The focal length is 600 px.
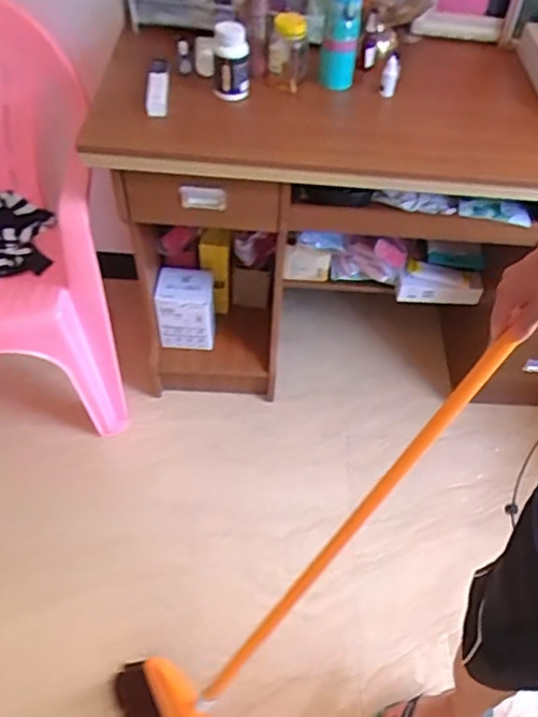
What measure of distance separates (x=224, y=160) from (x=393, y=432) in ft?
2.70

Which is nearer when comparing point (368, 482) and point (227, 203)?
point (227, 203)

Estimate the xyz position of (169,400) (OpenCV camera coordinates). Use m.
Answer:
(-0.253, 0.111, 1.558)

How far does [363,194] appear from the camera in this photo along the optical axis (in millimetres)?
1099

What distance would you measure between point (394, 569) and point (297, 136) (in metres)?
0.93

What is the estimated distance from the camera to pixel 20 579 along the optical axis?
1279mm

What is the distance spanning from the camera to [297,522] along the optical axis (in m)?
1.38

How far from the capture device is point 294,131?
3.597 ft

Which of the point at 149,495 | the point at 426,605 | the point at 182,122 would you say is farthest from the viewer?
the point at 149,495

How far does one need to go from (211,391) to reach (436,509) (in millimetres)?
637

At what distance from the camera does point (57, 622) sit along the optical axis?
1230mm

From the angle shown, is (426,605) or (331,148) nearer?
(331,148)

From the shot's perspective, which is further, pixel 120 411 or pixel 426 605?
pixel 120 411

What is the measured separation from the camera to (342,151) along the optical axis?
107.3 cm

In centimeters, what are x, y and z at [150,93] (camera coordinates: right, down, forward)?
(-19.7, -44.7, 105.3)

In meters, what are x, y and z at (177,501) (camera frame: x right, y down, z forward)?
(-0.215, 0.343, 1.431)

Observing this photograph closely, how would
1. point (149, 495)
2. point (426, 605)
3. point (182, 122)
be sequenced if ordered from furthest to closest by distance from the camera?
point (149, 495) → point (426, 605) → point (182, 122)

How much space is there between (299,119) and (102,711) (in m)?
1.18

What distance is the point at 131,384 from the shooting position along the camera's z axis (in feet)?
4.99

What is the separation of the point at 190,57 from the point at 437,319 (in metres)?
0.82

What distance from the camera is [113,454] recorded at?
4.842 feet

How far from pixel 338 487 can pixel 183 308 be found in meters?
0.57

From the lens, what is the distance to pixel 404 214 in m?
1.13
